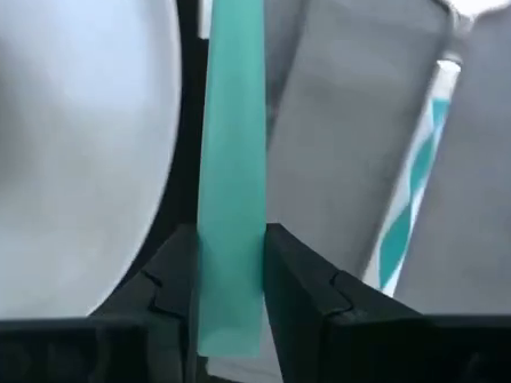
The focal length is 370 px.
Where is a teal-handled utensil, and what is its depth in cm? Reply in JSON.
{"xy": [230, 126], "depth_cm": 9.9}
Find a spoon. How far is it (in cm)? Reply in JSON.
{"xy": [423, 172], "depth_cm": 13.8}
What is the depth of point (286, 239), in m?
0.094
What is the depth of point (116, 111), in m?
0.157
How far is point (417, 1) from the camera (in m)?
0.128
